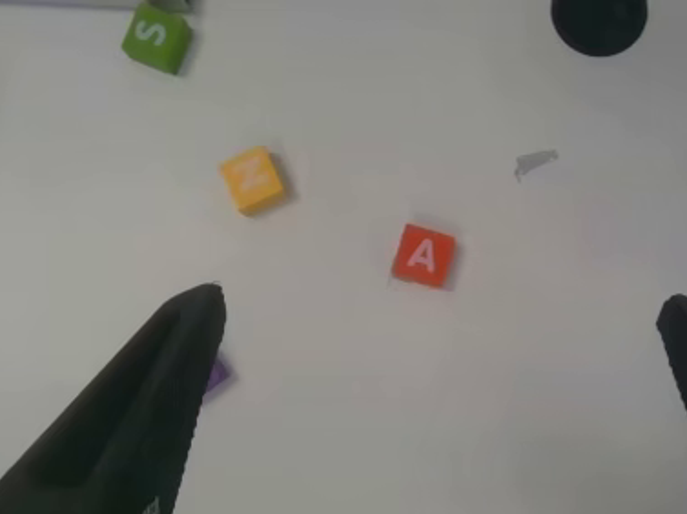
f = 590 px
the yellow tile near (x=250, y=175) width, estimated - 1.1 inches
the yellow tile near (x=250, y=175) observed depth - 13.3 inches
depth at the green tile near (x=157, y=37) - 13.4 inches
